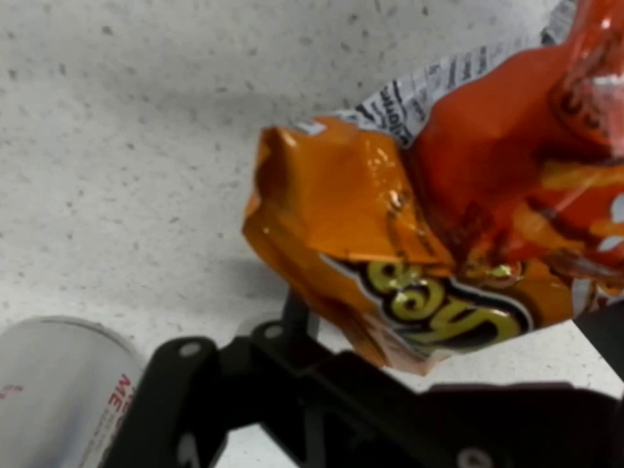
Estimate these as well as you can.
the spot at pixel [617, 145] depth value (m): 0.080
the spot at pixel [168, 102] depth value (m): 0.139
depth to the spot at pixel [80, 69] (m): 0.135
the spot at pixel [19, 285] behind the spot at pixel [260, 342] (depth) (m): 0.065
the spot at pixel [259, 66] depth value (m): 0.131
estimated depth of the spot at pixel [457, 286] (m): 0.097
real distance the spot at pixel [617, 145] to the spot at pixel [259, 66] (m): 0.090
